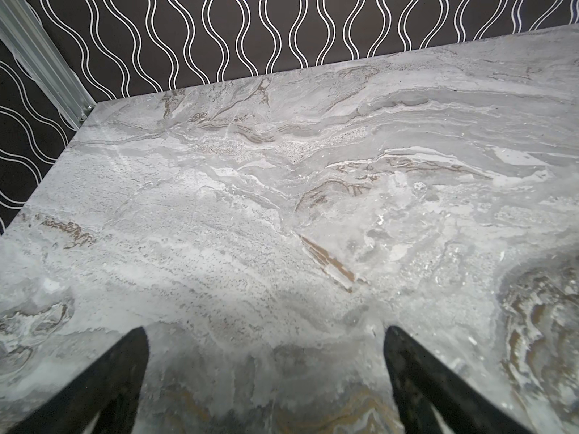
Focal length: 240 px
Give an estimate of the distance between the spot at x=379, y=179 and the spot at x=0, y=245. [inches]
roughly 13.7 inches
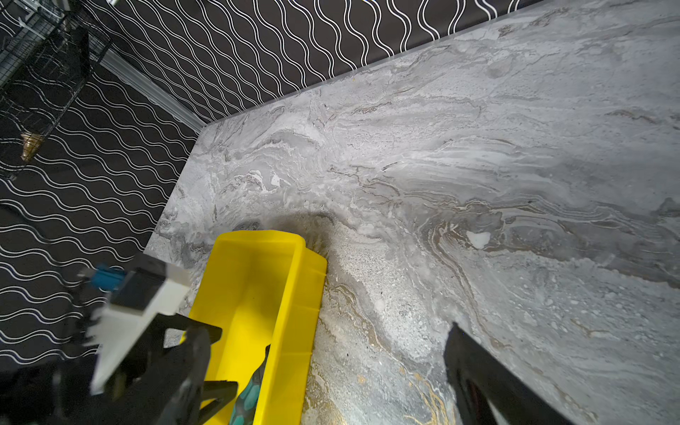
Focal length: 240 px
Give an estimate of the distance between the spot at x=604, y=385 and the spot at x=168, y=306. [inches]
roughly 13.0 inches
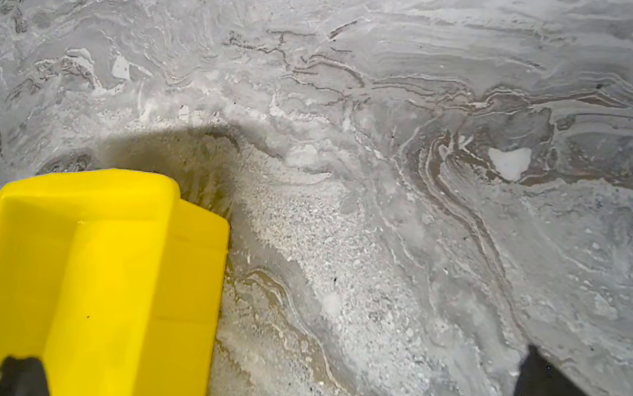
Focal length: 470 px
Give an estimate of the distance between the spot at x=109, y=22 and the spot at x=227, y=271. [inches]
roughly 12.0 inches
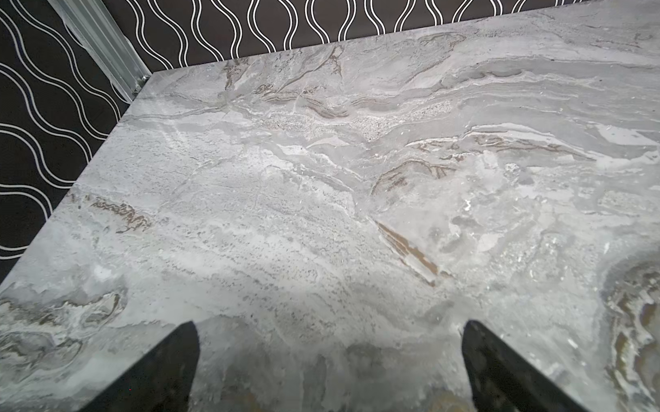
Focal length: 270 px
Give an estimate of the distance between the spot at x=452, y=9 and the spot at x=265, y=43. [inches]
roughly 10.7 inches
